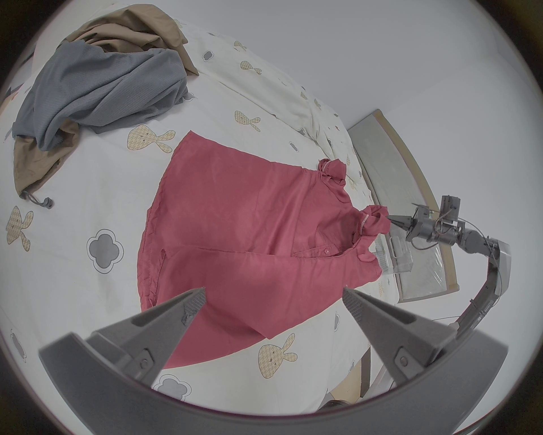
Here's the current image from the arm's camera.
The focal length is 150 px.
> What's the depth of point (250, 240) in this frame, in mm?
227
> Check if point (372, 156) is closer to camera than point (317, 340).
no
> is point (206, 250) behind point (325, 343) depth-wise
no
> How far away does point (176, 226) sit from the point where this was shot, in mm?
167
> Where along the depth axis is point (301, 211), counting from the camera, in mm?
325
